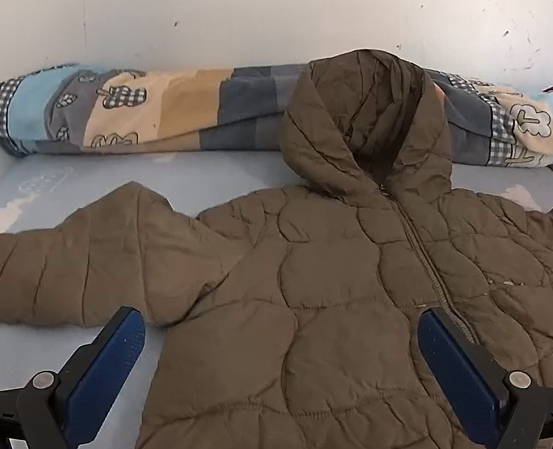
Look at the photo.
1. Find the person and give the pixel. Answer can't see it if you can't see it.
can't see it
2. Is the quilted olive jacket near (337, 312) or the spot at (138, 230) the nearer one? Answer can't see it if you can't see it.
quilted olive jacket near (337, 312)
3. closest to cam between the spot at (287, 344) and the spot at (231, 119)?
spot at (287, 344)
